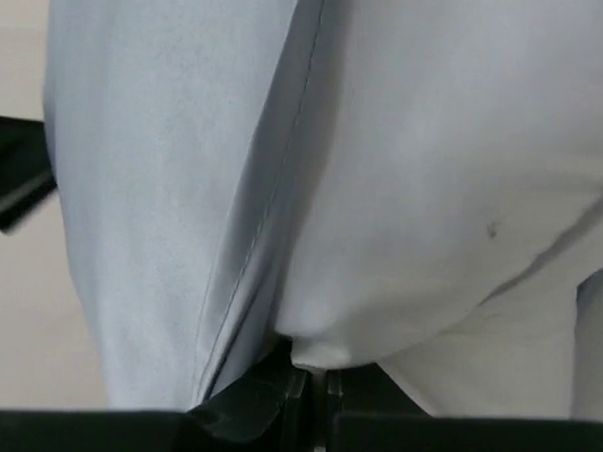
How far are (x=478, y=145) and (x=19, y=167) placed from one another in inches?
11.32

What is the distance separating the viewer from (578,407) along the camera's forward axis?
0.222 meters

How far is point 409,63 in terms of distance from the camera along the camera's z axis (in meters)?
0.113

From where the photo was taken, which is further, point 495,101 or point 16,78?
point 16,78

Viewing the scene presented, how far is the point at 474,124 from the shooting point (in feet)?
0.362

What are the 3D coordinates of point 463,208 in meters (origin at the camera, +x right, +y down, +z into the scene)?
(0.035, -0.004, 0.108)

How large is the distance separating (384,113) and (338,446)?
8.9 cm

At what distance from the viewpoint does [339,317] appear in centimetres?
10.2

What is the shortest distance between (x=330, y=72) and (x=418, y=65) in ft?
0.065

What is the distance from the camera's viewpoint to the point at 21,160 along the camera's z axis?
316 mm

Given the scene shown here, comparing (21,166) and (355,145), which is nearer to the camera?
(355,145)

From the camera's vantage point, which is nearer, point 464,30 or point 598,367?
point 464,30

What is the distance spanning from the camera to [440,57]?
11.3 centimetres

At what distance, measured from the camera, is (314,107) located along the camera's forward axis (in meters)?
0.111

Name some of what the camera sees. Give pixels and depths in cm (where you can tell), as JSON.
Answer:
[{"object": "grey hem", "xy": [154, 139]}, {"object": "white pillow", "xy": [481, 139], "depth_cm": 11.0}]

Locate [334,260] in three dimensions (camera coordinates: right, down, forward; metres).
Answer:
(0.007, 0.007, 0.106)

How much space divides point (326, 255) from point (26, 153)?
0.272m

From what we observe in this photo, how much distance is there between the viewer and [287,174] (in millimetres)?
111
